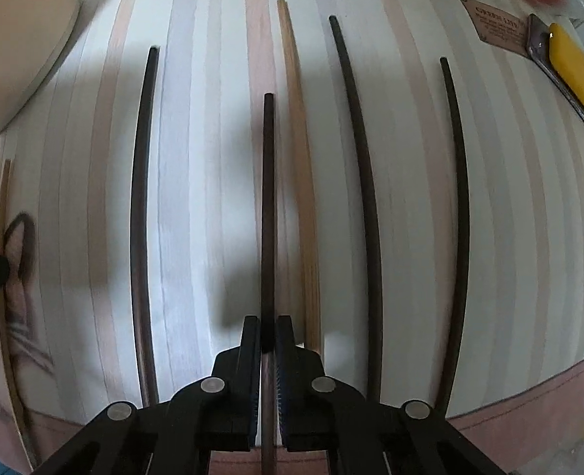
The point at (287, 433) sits 60 millimeters from the camera.
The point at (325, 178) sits 123 millimeters from the camera.
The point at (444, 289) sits 124 millimeters from the camera.
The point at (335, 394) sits 71 millimeters from the camera.
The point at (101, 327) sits 118 millimeters from the camera.
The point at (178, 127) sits 122 millimeters from the camera.
